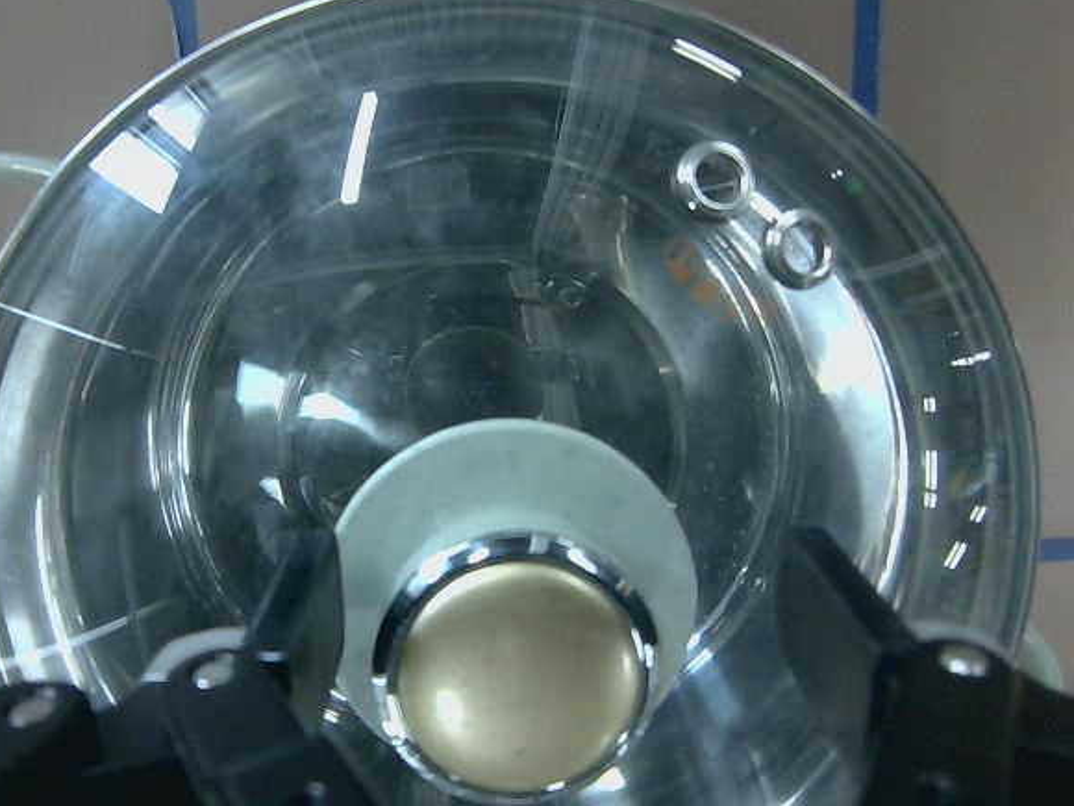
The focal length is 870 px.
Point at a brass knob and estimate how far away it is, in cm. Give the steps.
Location: (519, 660)
Endpoints: (428, 758), (609, 591)
Span in pixels = √((609 − 428)² + (758 − 591)²) = 246 px
Physical span ≈ 3.7 cm
Depth = focal length × physical span ÷ span in pixels = 870 × 3.7 ÷ 246 = 13.1 cm
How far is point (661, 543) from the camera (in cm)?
15.1
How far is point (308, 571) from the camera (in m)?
0.133
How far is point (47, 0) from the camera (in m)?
0.295
